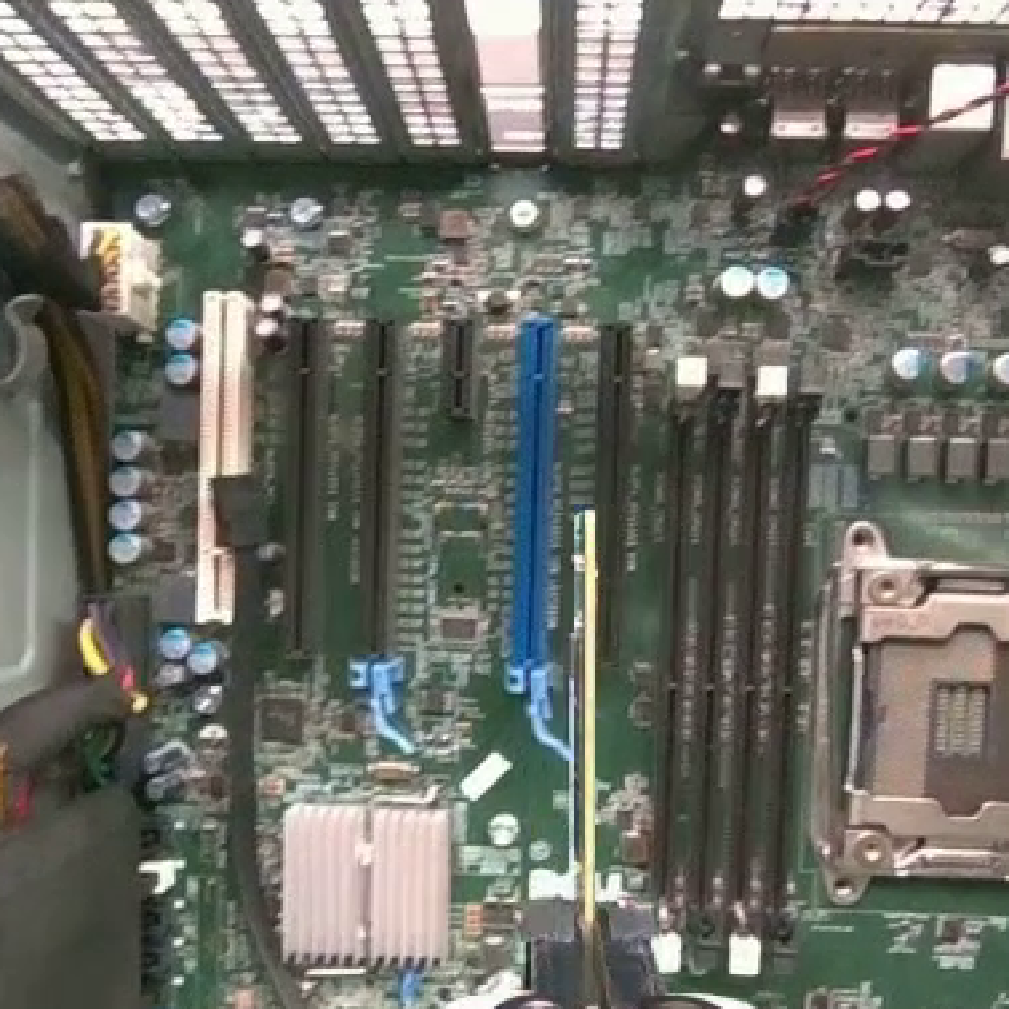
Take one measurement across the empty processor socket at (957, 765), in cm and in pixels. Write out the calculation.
Actual span ≈ 8.3 cm
Edges: (953, 875), (965, 563)
Apparent span = √((965 - 953)² + (875 - 563)²) = 312 px
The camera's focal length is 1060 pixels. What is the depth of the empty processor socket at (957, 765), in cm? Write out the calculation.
Distance = focal length × actual span / apparent span = 1060 × 8.3 / 312 = 28.2 cm
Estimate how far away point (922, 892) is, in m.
0.28
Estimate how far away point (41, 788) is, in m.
0.23
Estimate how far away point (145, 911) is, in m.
0.28
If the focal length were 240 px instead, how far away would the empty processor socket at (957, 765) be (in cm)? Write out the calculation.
Distance = focal length × actual span / apparent span = 240 × 8.3 / 312 = 6.4 cm
